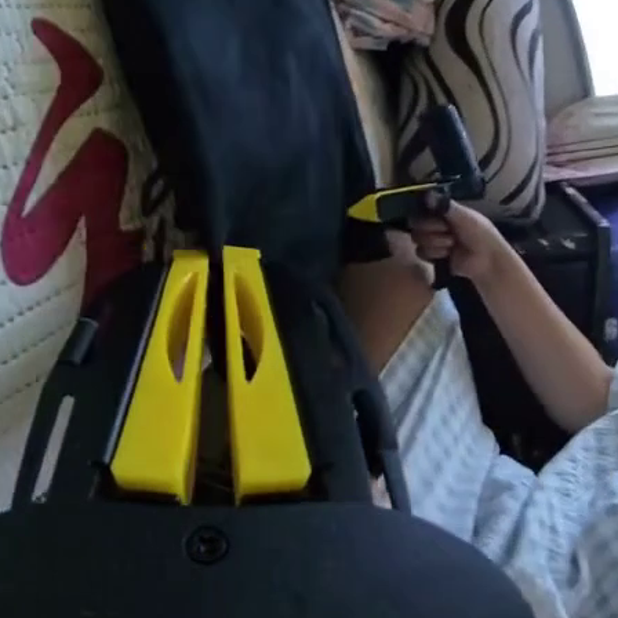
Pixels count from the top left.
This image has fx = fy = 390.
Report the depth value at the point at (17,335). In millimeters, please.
144 millimeters
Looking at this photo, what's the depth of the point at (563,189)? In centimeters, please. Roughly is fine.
95 centimeters
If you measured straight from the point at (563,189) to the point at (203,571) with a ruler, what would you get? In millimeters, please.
1218 millimeters
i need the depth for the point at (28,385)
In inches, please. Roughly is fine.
6 inches
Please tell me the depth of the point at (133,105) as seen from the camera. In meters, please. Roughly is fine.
0.19 meters
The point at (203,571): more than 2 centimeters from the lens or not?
Yes
